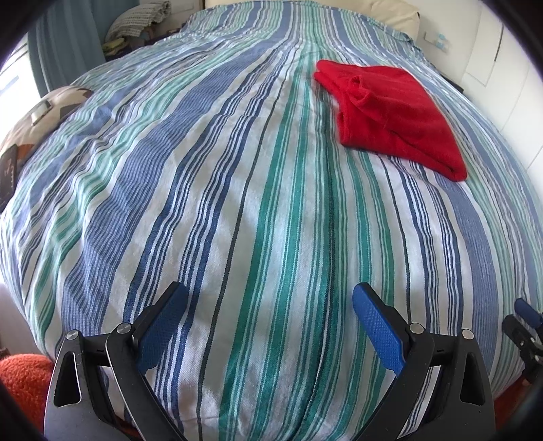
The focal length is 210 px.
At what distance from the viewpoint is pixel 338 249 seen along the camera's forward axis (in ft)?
0.405

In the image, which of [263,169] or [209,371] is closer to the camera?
[209,371]

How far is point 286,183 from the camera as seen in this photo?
0.488 ft

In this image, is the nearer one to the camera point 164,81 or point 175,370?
point 175,370

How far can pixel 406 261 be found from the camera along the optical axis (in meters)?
0.120

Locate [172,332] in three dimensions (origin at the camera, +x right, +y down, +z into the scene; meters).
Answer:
(-0.047, 0.052, 0.085)

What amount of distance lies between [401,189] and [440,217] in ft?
0.147

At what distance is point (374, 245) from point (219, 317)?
0.346 feet

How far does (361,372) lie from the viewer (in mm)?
88

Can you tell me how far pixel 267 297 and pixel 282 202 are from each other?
2.49 inches

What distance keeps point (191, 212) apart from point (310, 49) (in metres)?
0.575

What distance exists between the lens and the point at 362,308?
0.094m

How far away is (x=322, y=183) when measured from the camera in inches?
5.91

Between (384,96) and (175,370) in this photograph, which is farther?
(384,96)

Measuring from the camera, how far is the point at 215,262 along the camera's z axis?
11.7cm

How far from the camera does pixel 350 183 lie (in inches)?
6.00

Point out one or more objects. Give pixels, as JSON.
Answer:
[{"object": "patterned cushion", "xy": [51, 105]}]

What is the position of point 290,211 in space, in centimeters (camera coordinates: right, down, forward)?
(1.4, -0.9, 13.6)
